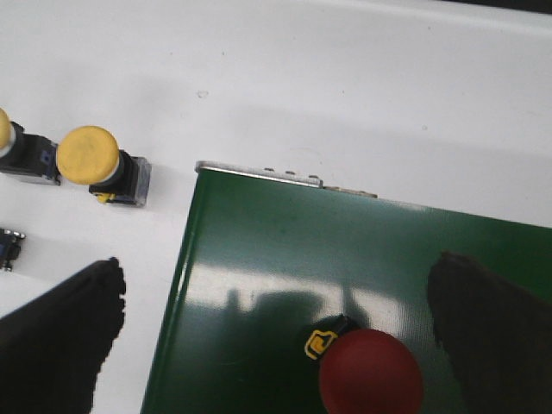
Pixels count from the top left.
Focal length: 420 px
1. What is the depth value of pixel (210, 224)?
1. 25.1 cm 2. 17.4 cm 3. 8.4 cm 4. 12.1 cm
1.
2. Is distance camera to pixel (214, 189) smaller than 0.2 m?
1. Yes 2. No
2.
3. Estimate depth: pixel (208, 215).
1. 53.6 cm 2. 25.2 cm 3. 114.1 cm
2.
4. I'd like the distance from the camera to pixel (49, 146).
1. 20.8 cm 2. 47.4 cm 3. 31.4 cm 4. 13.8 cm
3.
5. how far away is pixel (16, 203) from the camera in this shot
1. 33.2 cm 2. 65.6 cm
1.
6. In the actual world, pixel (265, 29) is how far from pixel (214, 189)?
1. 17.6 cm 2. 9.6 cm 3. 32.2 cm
1.
